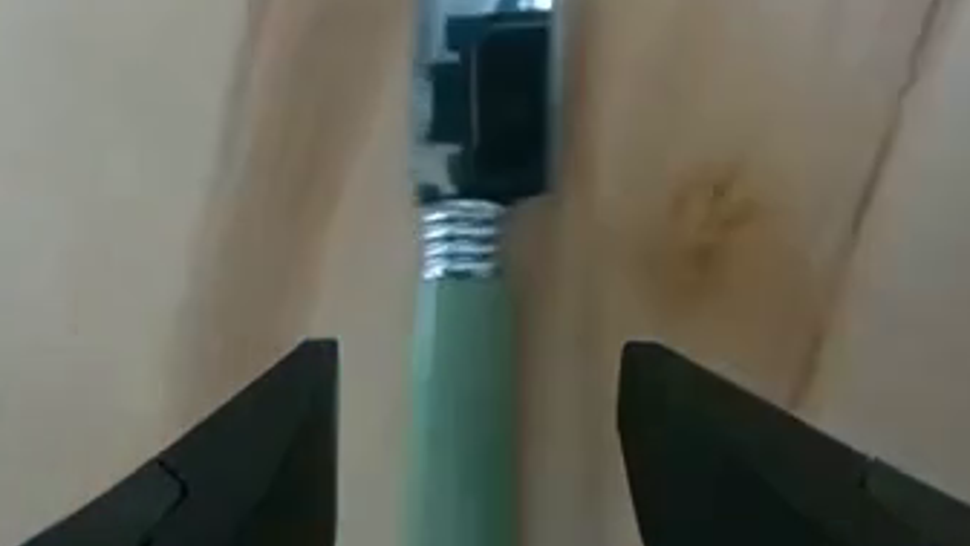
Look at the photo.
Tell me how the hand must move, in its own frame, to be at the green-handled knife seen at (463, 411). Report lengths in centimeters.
Left by 0.1 cm, then down by 1.2 cm, then forward by 1.3 cm
